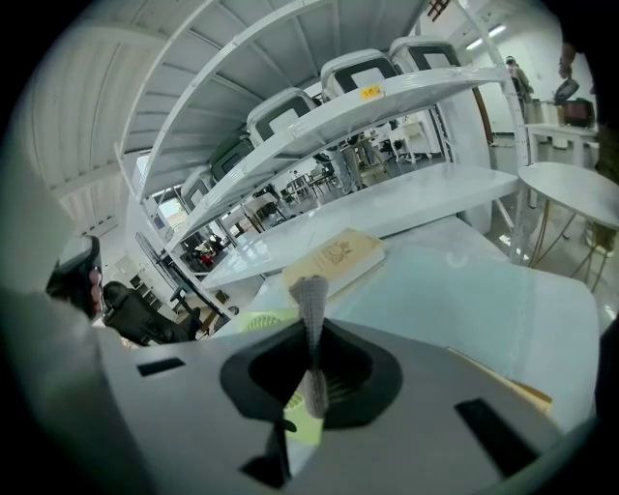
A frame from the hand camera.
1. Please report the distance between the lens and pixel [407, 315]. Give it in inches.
~7 inches.
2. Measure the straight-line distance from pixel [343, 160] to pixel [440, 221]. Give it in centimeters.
~218 centimeters.
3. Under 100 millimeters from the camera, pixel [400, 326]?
No.
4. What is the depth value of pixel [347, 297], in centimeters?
~26 centimeters.
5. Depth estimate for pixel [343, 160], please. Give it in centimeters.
~216 centimeters.
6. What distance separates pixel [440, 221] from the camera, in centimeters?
~41 centimeters.
